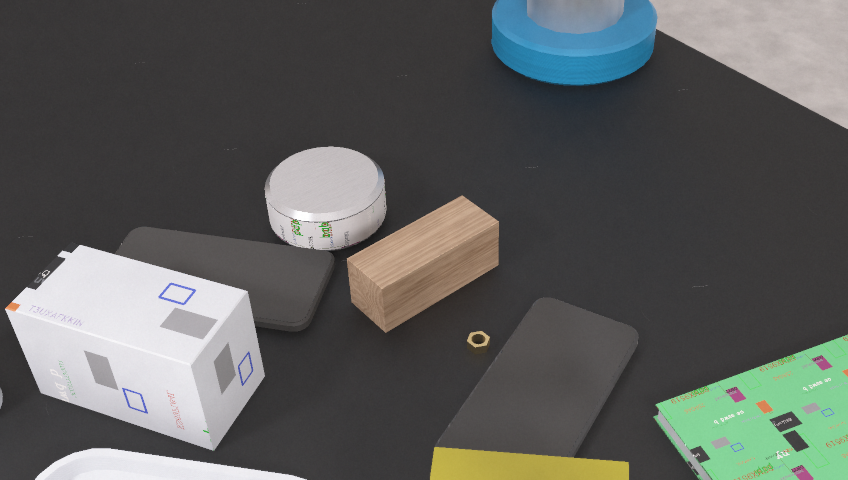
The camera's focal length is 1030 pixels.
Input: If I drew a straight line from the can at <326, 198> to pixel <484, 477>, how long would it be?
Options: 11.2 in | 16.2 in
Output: 11.2 in
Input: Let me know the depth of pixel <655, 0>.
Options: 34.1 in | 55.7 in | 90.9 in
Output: 90.9 in
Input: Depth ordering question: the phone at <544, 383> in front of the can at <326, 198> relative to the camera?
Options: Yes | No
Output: Yes
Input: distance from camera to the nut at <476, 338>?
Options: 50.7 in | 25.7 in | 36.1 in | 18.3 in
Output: 25.7 in
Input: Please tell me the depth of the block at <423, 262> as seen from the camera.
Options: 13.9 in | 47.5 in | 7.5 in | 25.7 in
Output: 25.7 in
